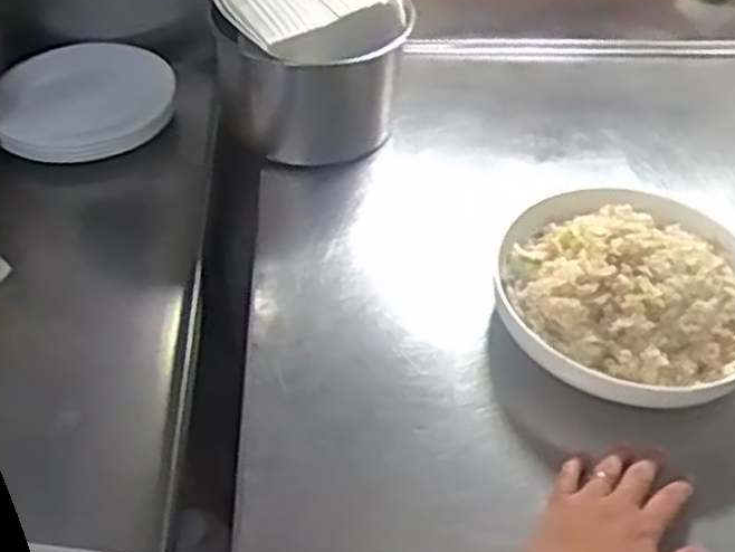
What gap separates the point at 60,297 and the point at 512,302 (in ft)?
1.32

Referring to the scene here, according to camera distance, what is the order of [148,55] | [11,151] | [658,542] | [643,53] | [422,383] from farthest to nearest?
[643,53] > [148,55] > [11,151] > [422,383] > [658,542]

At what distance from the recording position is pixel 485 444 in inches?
25.01

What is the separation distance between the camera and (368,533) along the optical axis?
1.924 ft

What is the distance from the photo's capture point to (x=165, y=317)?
2.440 feet

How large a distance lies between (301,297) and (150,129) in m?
0.27

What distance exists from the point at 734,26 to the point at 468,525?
0.87 metres

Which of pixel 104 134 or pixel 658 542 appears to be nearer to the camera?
pixel 658 542

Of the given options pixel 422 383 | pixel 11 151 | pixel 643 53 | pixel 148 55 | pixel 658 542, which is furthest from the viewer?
pixel 643 53

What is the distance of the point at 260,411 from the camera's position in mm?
645

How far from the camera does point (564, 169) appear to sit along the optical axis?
900 mm

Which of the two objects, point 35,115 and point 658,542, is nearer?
point 658,542

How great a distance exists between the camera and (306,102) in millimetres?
819

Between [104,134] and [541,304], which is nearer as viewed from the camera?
[541,304]

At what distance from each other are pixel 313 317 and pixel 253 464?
147mm

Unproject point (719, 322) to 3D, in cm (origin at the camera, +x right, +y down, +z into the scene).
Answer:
(27.0, 3.6, 66.5)

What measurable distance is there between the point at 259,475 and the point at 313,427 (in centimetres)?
5.4

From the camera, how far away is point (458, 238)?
1.02 meters

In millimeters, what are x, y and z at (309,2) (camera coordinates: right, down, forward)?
(-54, -258, 818)

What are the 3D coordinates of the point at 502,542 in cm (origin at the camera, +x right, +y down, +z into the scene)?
(9.0, 17.8, 57.6)

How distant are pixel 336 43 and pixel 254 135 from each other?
16.3 centimetres

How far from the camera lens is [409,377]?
2.214 feet

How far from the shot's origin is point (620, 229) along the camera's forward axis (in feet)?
2.32
